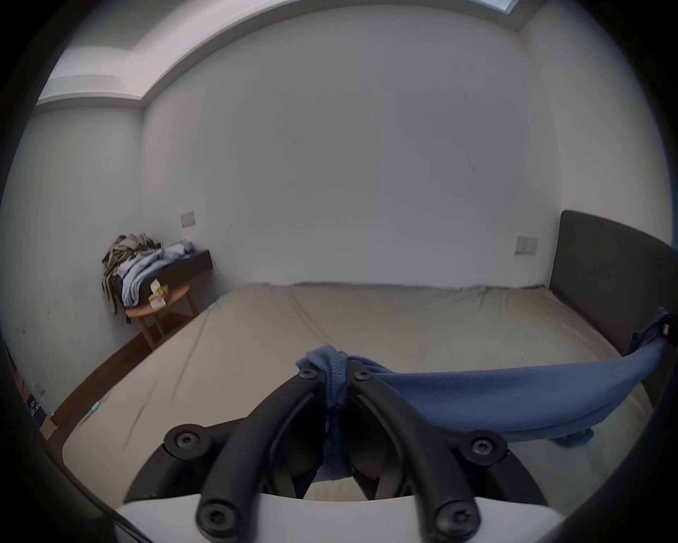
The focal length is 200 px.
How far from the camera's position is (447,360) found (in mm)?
526

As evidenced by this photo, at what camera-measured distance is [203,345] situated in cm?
64.9

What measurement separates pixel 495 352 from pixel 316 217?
3.224 feet

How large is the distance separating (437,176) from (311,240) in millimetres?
721

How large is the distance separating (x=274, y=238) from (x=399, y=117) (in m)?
0.926

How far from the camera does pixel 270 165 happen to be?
949 millimetres

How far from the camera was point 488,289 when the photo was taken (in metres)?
0.906

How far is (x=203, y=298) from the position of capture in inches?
55.66

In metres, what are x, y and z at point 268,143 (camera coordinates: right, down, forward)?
(-0.383, -0.702, 0.906)

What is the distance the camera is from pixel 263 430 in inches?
1.90

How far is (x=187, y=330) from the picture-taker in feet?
2.417

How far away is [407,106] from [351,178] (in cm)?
47.7

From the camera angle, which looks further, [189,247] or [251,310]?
[189,247]

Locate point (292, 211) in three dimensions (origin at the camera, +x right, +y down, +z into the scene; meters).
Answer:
(-0.250, -0.327, 1.019)

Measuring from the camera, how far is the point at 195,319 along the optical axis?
82.4 centimetres

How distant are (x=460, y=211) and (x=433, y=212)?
0.143 meters

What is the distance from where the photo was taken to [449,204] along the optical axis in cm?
84.6

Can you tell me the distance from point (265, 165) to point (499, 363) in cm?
135.4

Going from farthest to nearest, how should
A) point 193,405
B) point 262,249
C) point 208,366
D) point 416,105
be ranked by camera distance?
point 262,249 > point 416,105 > point 208,366 > point 193,405

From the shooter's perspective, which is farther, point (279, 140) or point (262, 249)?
point (262, 249)

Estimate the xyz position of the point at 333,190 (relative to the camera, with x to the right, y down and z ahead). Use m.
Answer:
(-0.028, -0.408, 0.940)

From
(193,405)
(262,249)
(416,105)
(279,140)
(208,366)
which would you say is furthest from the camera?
(262,249)

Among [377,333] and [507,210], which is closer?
[377,333]
